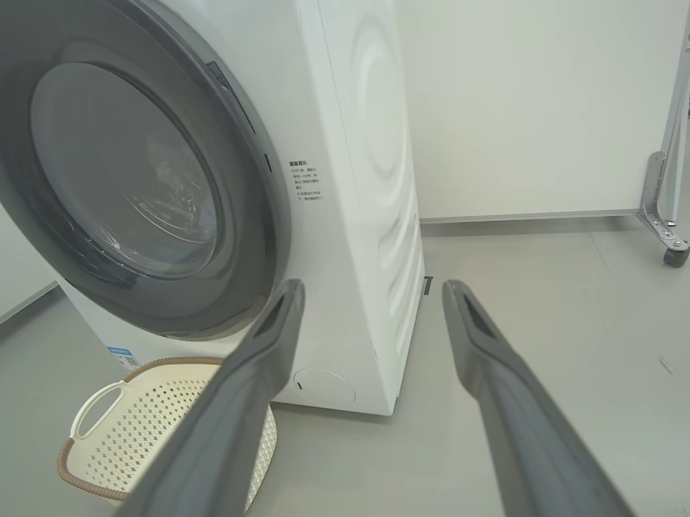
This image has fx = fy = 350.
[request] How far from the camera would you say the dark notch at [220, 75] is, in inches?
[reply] roughly 13.6 inches
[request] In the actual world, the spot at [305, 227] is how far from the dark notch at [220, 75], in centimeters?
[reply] roughly 17.5 centimeters
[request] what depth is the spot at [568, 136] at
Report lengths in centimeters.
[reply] roughly 86.6 centimeters
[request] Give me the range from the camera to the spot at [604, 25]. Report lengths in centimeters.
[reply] roughly 73.1 centimeters
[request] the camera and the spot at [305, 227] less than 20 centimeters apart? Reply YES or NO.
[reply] NO
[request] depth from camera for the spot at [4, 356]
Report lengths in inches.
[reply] roughly 40.4 inches
